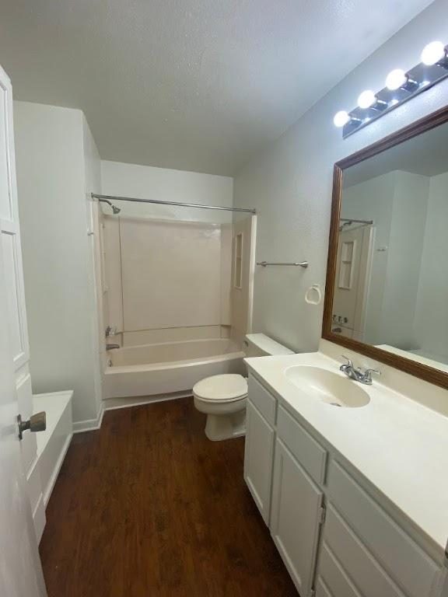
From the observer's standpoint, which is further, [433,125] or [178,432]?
[178,432]

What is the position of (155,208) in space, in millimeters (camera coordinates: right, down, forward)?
(-785, -1024, 2793)

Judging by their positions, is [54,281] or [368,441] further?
[54,281]

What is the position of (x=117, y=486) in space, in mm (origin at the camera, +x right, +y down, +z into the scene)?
(-663, 1173, 1530)

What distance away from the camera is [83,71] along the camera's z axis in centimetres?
137

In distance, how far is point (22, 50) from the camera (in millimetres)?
1244

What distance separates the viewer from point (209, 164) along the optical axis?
8.51 ft

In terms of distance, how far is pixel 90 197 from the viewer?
1.95 m

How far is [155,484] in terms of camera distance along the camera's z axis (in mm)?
1546

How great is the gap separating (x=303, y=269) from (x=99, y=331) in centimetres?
179

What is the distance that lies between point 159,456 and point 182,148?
256cm

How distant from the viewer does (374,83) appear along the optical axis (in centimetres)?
120

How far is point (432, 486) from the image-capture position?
63cm

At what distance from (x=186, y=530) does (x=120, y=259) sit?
2.42m

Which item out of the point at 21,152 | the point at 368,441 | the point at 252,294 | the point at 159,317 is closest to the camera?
the point at 368,441

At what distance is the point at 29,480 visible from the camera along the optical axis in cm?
111

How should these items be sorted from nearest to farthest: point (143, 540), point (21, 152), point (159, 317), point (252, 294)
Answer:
point (143, 540) → point (21, 152) → point (252, 294) → point (159, 317)

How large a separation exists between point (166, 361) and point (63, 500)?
1681mm

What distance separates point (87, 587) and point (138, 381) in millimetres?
1336

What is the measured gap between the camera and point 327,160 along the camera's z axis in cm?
150

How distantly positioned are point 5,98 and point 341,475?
1.72 metres

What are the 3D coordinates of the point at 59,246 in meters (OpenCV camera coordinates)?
(-1.21, -0.38, 1.80)

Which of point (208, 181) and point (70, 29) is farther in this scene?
point (208, 181)
